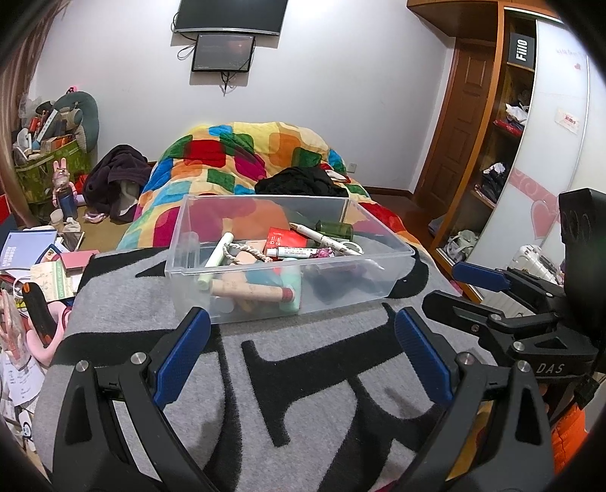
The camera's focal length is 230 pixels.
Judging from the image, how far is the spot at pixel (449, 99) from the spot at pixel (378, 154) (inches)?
39.6
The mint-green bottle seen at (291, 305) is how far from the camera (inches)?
8.8
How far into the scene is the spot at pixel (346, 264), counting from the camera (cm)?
21.6
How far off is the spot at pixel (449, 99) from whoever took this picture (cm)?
163.1
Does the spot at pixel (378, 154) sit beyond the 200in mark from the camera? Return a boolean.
False
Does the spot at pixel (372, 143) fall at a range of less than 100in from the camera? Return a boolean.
True
